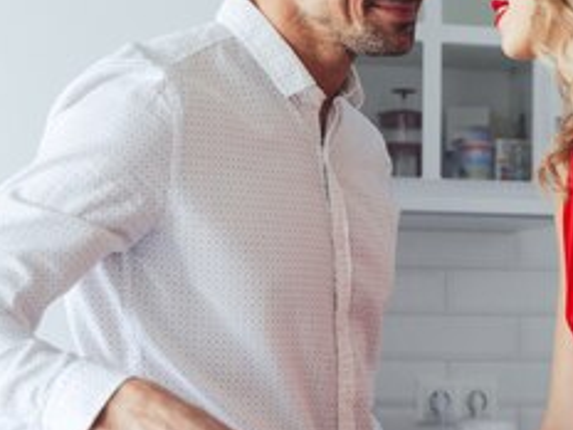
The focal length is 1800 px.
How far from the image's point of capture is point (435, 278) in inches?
146

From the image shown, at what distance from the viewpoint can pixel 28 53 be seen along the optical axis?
2880 millimetres

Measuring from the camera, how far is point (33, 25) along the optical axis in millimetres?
2891

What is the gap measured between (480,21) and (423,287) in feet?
1.95

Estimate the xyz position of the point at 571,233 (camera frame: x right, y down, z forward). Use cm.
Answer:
(32, 2, 199)

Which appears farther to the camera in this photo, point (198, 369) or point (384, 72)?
point (384, 72)

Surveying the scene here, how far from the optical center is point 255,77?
220 cm

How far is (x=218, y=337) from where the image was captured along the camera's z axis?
2.07 meters

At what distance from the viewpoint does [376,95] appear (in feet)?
11.1

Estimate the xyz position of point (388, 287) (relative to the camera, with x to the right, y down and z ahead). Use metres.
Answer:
(0.13, 0.09, 2.31)

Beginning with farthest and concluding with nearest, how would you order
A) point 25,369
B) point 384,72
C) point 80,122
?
point 384,72
point 80,122
point 25,369

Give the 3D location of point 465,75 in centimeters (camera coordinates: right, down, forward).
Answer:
(34, -27, 344)

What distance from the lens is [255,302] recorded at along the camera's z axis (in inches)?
81.8

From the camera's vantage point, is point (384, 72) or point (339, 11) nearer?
point (339, 11)

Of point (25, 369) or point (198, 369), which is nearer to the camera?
point (25, 369)

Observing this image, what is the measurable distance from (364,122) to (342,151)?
17cm

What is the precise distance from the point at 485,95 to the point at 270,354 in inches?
57.8

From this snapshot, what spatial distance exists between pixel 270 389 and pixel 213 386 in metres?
0.07

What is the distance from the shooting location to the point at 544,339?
374 centimetres

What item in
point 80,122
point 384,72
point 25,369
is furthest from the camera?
point 384,72

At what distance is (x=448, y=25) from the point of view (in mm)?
3405

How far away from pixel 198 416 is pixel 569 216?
676 mm

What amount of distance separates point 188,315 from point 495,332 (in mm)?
1744
